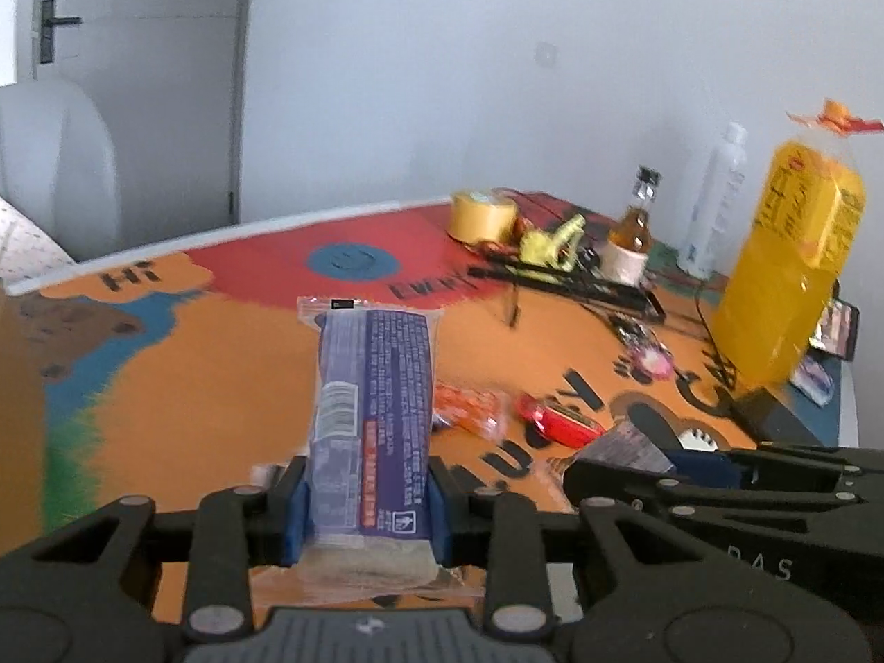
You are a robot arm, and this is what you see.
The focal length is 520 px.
1. To make the purple snack pack bump the small bottle located at column 625, row 252 by a sideways shove, should the shove go rightward or leftward, as the camera sees it?
rightward
2. If the small bottle located at column 625, row 252 rolls and bumps the purple snack pack, does the purple snack pack get pushed right or left as the camera sees it?
left
3. Pulled directly away from the camera, would the small bottle located at column 625, row 252 lead the way ahead of the purple snack pack?
yes
4. In a depth map where nearer surfaces are rendered brighter, which of the purple snack pack or the small bottle located at column 625, row 252 would appear brighter?
the purple snack pack
